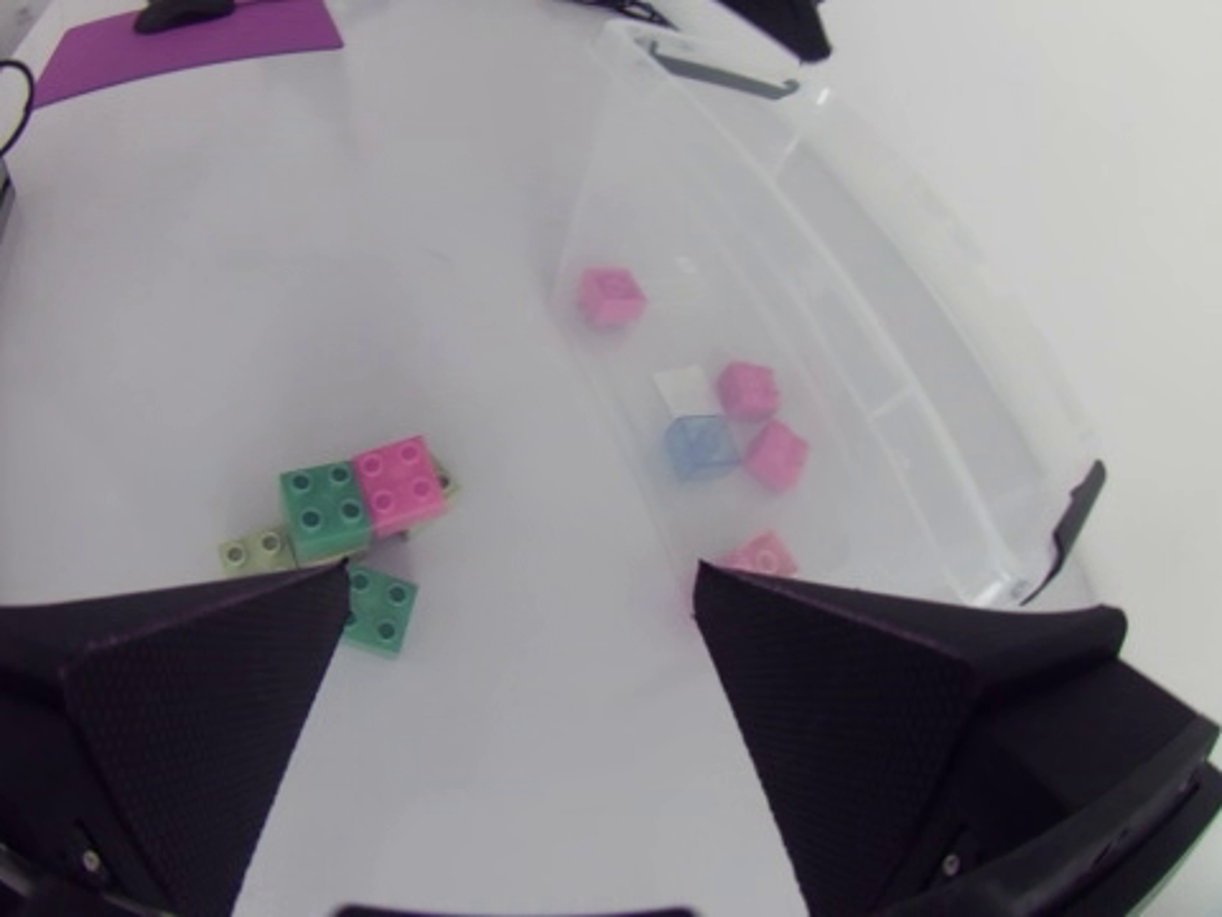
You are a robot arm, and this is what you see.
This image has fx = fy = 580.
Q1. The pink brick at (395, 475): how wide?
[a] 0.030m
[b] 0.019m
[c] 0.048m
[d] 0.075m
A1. [a] 0.030m

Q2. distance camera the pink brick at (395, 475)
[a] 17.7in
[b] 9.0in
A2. [b] 9.0in

